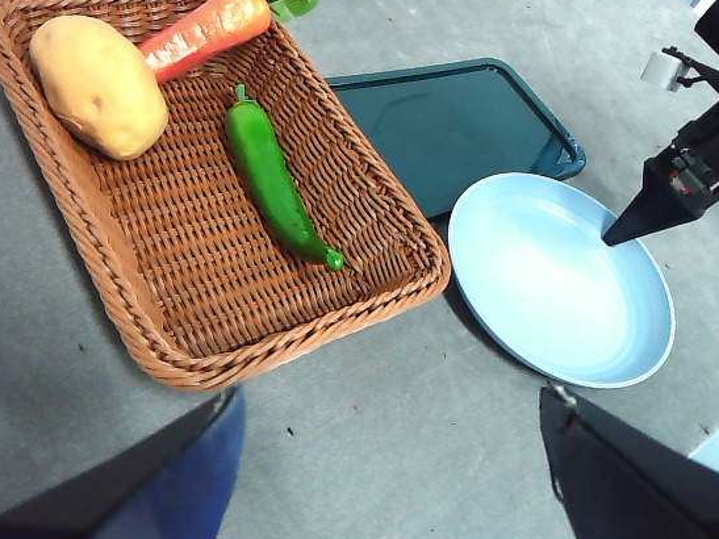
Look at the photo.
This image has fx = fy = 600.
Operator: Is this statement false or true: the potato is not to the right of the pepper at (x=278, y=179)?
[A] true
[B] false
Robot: [A]
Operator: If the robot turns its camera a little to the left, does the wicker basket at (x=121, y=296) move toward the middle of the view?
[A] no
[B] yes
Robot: [B]
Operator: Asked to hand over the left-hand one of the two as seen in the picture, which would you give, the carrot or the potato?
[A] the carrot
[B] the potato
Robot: [B]
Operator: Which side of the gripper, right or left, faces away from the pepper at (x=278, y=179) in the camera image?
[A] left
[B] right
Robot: [B]
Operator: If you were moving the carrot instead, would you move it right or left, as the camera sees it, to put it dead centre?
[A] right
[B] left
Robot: [A]
